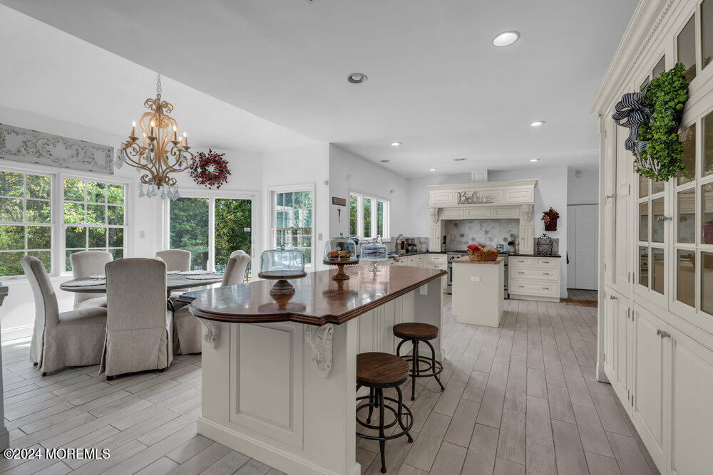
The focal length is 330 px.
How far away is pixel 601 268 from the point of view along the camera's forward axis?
9.41ft

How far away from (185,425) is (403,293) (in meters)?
1.66

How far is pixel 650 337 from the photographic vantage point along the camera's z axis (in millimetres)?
1761

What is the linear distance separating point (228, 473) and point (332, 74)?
292 cm

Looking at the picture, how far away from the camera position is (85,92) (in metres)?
3.49

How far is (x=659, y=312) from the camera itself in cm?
165

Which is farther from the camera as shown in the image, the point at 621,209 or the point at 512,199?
the point at 512,199

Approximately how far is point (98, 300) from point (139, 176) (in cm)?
205

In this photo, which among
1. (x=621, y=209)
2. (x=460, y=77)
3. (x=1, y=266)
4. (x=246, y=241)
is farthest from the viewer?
(x=246, y=241)

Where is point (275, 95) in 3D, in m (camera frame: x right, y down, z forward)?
(-0.81, -1.41, 3.31)

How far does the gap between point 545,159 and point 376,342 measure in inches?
208

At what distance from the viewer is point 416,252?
7.49 m

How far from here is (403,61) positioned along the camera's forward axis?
268 centimetres

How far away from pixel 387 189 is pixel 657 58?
17.9ft

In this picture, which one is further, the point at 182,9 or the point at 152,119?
the point at 152,119

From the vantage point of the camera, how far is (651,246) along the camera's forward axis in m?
1.80

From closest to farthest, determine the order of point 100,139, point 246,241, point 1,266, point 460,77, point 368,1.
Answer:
point 368,1 < point 460,77 < point 1,266 < point 100,139 < point 246,241

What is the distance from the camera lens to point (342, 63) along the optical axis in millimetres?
2705

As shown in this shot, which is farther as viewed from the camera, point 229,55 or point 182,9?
point 229,55

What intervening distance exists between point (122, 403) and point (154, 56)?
8.57 feet

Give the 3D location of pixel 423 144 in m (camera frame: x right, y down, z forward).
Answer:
(1.04, -1.44, 5.19)

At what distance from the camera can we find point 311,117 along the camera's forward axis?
3926 mm

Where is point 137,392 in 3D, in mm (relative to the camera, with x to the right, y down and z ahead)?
(-1726, 1223, 2619)
